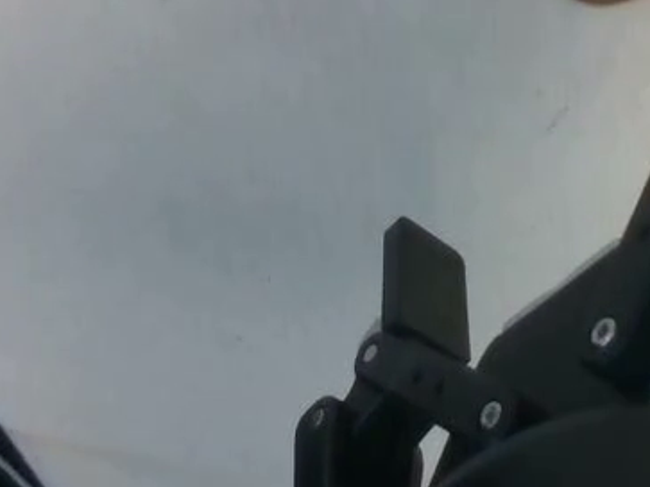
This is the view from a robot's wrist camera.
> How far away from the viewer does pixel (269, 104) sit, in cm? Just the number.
38.7
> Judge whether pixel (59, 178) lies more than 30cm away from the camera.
yep
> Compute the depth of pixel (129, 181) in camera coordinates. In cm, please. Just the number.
43.1
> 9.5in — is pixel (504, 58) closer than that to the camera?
nope
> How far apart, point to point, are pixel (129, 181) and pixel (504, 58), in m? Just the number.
0.159
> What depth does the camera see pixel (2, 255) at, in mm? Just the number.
480
